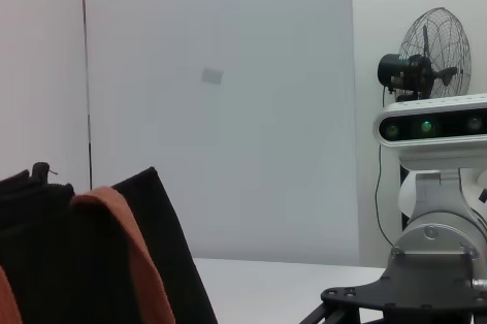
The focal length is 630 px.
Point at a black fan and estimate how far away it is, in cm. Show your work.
Pixel: (431, 67)
Opposite edges: (382, 59), (468, 49)
Size in pixels = √((468 - 382)² + (59 - 49)²) = 87 px
True size ≈ 32.3 cm
Depth = focal length × true size / size in pixels = 630 × 32.3 / 87 = 233.9 cm
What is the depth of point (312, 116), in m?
0.851
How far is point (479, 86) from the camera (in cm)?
241.0
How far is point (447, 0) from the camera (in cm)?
239.6
